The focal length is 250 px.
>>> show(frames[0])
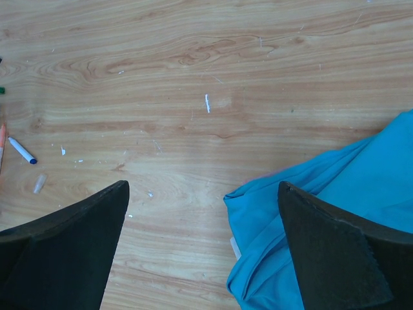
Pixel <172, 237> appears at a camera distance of 323 mm.
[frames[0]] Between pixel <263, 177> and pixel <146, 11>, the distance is 310 mm.
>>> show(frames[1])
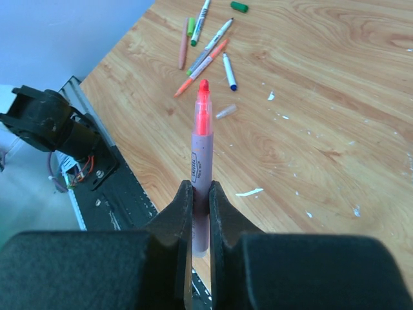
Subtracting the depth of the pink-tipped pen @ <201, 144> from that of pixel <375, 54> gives 174 mm.
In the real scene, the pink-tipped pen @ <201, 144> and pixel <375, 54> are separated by 292 mm, point to point.
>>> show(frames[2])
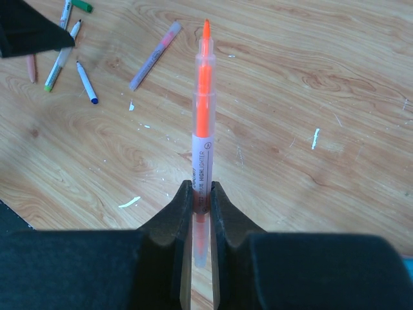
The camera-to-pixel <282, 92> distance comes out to 316 mm.
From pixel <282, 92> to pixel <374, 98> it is 104 mm.
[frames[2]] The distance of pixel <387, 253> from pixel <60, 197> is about 410 mm.
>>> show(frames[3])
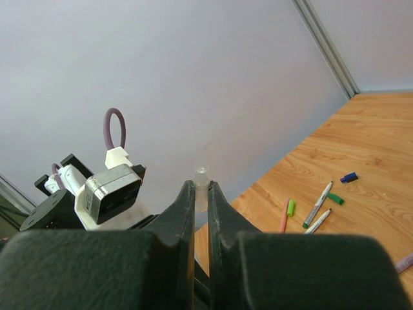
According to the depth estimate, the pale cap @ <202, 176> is 138 mm from the camera.
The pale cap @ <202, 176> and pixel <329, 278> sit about 109 mm from each other.
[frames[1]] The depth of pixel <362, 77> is 293 mm.
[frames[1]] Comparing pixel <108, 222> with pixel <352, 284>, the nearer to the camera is pixel <352, 284>.
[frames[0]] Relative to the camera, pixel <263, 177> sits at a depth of 295 mm.
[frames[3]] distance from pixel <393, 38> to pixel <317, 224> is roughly 508 mm
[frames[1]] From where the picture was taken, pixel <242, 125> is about 347 mm away.
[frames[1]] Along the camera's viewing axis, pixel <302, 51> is 350 mm out.
